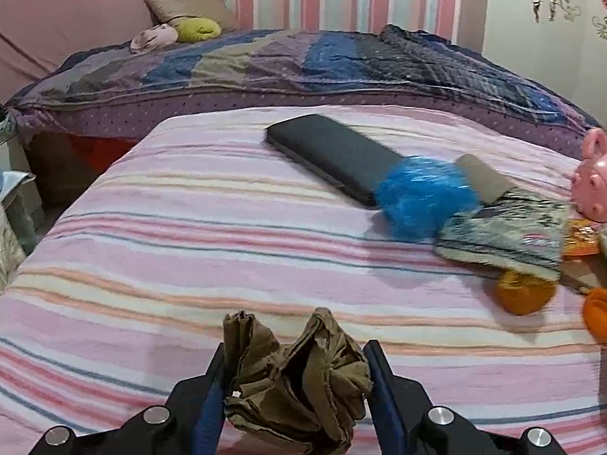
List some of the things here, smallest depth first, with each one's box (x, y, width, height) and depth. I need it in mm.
- orange fruit: [495, 270, 61, 45]; 174 mm
- blue plastic bag: [375, 156, 105, 84]; 204 mm
- orange snack wrapper: [562, 219, 38, 40]; 220 mm
- black rectangular case: [267, 115, 136, 92]; 286 mm

